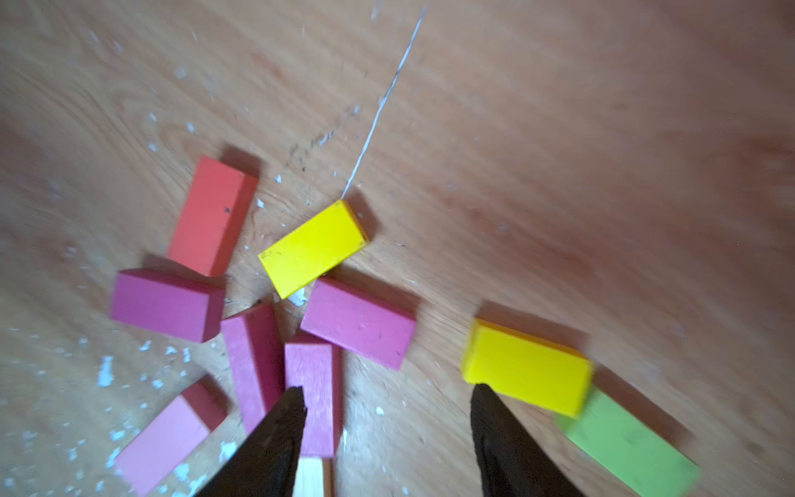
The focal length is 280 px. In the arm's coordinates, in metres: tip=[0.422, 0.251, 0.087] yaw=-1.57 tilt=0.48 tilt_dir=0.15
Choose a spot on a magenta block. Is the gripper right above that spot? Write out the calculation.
Magenta block: pixel (313, 387)
Going straight down, the gripper lands at: (400, 344)
Offset right in the picture ≈ -0.050 m
Offset up in the picture ≈ -0.025 m
Picture right, in the arm's axes = (cos(yaw), sin(yaw)) = (cos(-1.57), sin(-1.57)) = (0.001, -1.000)
Picture up, in the arm's axes = (-sin(yaw), cos(yaw)) = (1.000, 0.001)
Move = offset right × picture right + offset up × picture up = -0.050 × (0.001, -1.000) + (-0.025) × (1.000, 0.001) = (-0.025, 0.050) m
Goal = tip + move = (0.422, 0.251) + (-0.025, 0.050) = (0.397, 0.301) m
Distance to move = √((-0.025)² + 0.050²) = 0.056 m
Lined up (within 0.02 m)? 0.056 ≥ 0.02, so no
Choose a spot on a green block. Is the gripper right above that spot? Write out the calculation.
Green block: pixel (628, 438)
Going straight down, the gripper lands at: (400, 344)
Offset right in the picture ≈ 0.119 m
Offset up in the picture ≈ -0.042 m
Picture right, in the arm's axes = (cos(yaw), sin(yaw)) = (cos(-1.57), sin(-1.57)) = (0.001, -1.000)
Picture up, in the arm's axes = (-sin(yaw), cos(yaw)) = (1.000, 0.001)
Move = offset right × picture right + offset up × picture up = 0.119 × (0.001, -1.000) + (-0.042) × (1.000, 0.001) = (-0.042, -0.119) m
Goal = tip + move = (0.422, 0.251) + (-0.042, -0.119) = (0.380, 0.132) m
Distance to move = √((-0.042)² + (-0.119)²) = 0.126 m
Lined up (within 0.02 m)? 0.126 ≥ 0.02, so no
